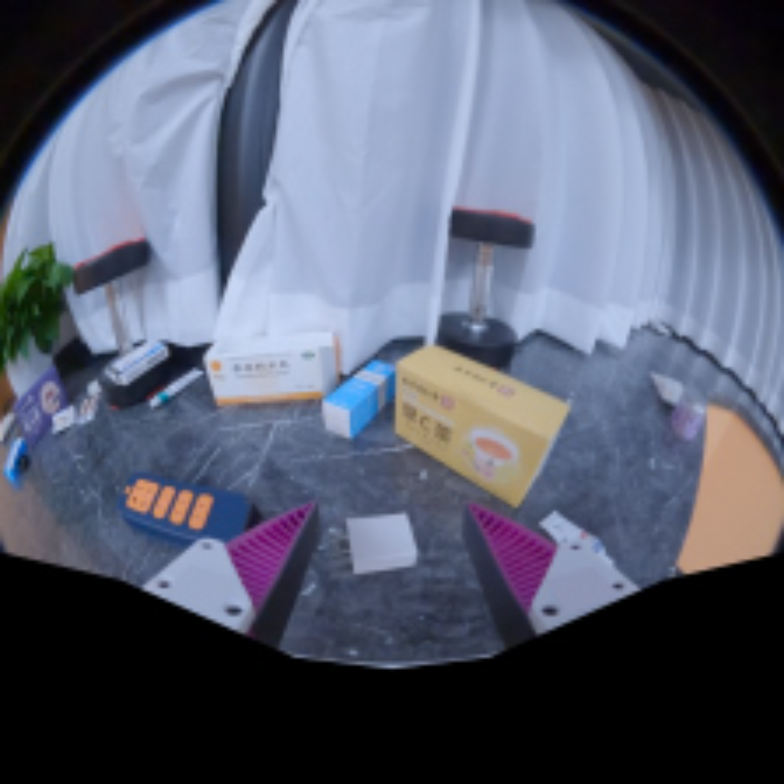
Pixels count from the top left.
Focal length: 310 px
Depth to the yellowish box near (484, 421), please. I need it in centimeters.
26.6
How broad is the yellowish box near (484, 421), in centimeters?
10.9
